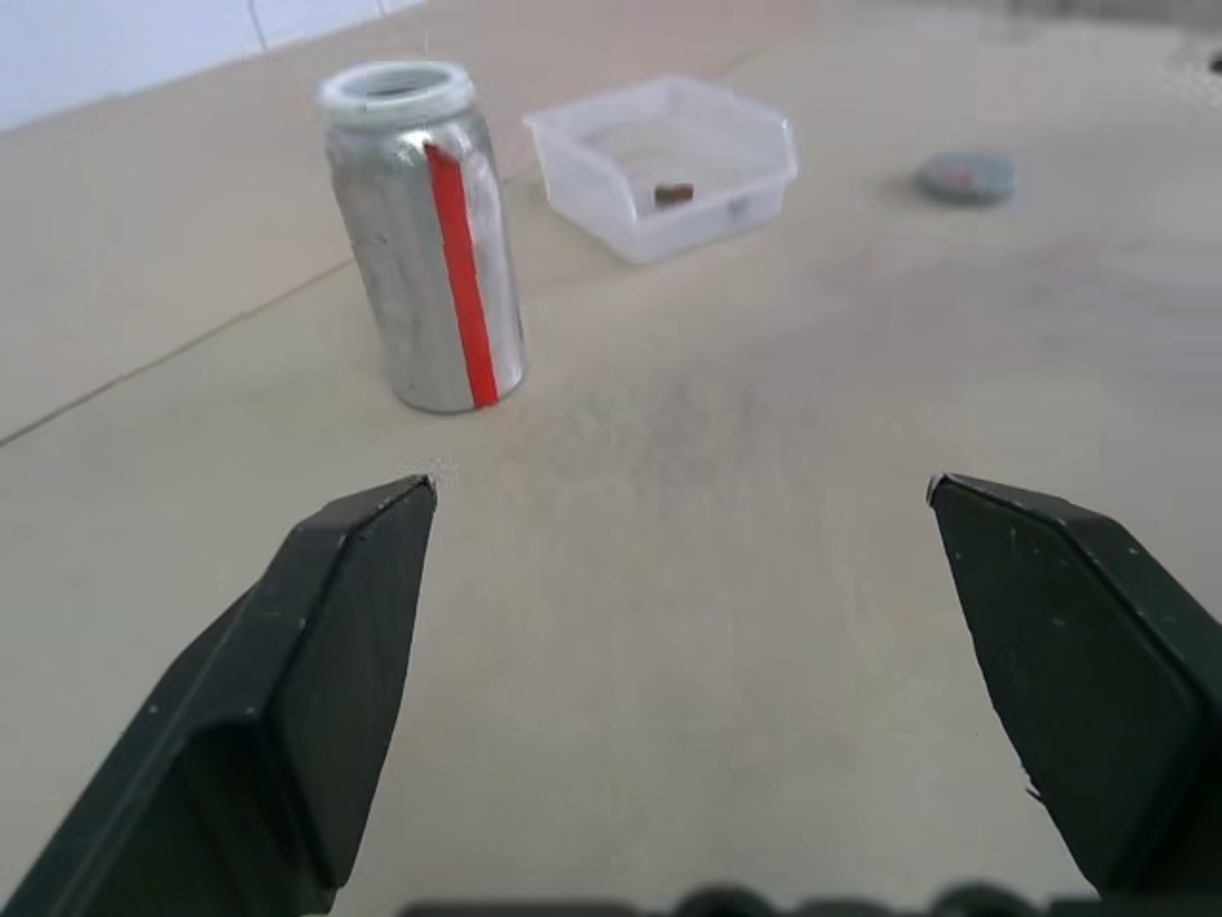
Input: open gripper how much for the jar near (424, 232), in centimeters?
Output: 5.5cm
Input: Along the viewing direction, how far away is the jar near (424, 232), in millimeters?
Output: 250mm
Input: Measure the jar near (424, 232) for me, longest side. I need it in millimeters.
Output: 131mm
